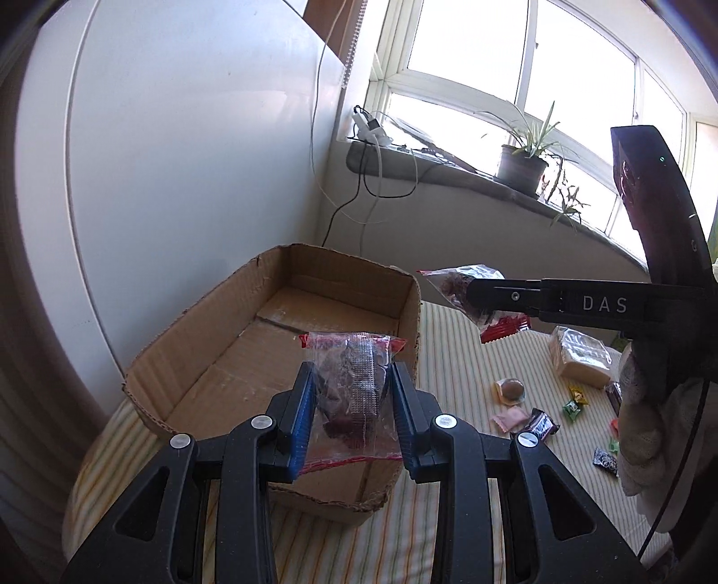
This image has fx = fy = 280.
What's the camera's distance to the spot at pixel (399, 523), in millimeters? 138 millimeters
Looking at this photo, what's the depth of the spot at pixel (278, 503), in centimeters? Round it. 14 centimeters
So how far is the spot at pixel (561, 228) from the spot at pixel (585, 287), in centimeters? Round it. 72 centimeters
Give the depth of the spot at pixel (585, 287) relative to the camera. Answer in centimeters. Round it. 8 centimeters
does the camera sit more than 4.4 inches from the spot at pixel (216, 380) yes
